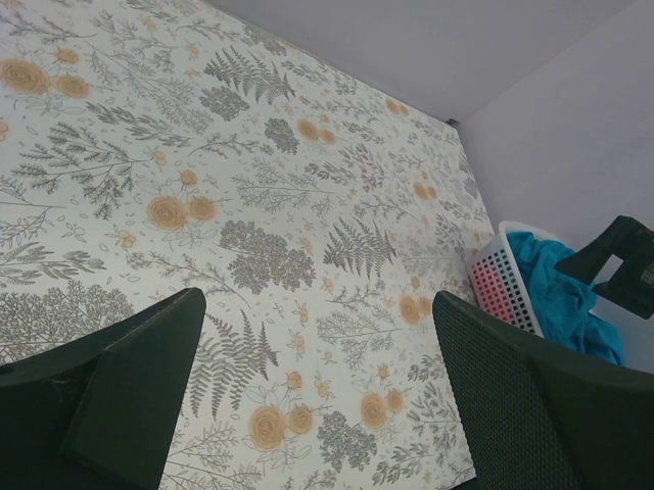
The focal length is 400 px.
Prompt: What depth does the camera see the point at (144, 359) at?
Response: ~10.1 centimetres.

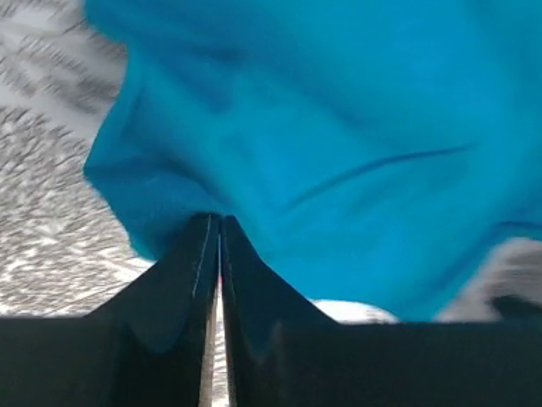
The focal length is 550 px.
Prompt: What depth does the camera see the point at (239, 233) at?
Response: ~12.4 centimetres.

